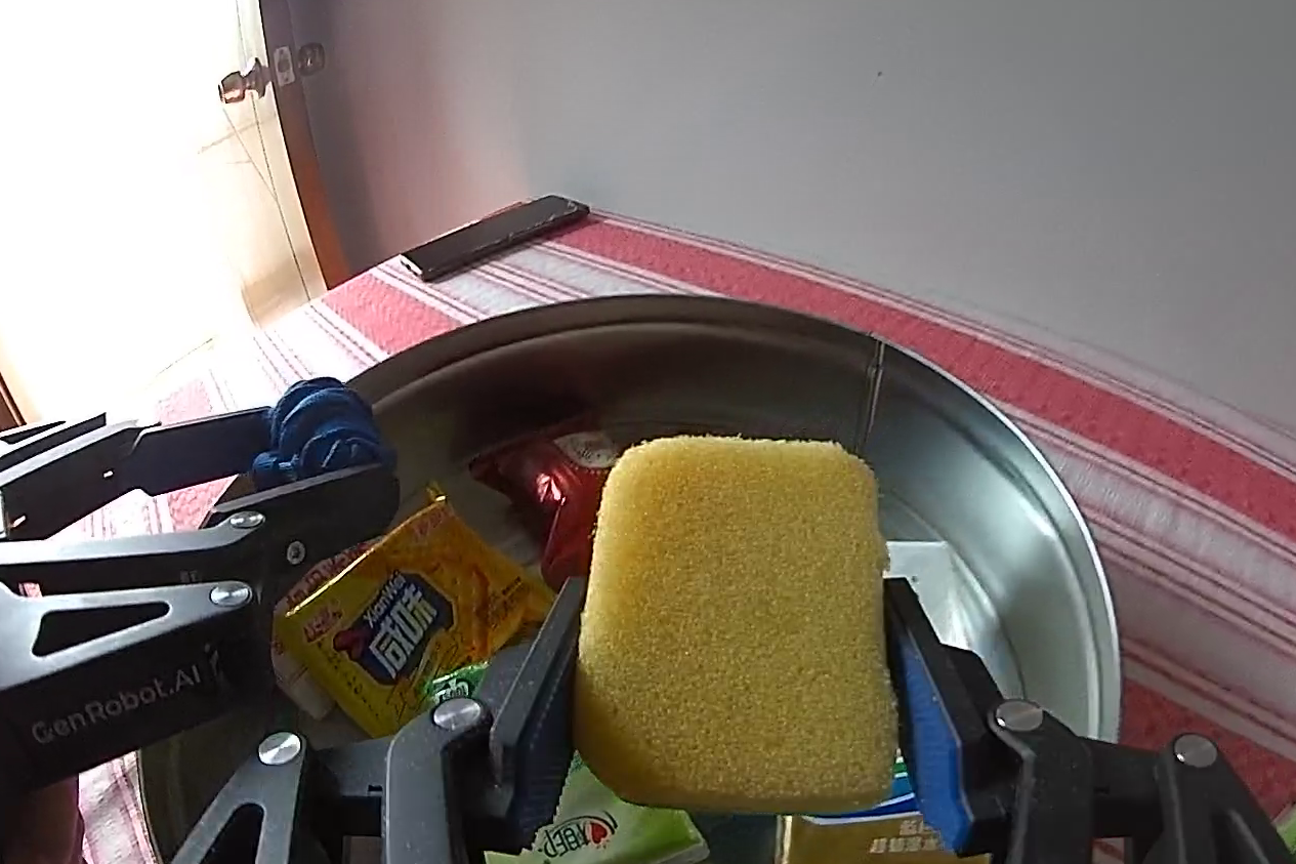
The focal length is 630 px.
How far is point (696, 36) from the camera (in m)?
0.367
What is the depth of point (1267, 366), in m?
0.253
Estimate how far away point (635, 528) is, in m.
0.109
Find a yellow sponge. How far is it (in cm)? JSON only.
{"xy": [735, 683], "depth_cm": 9.3}
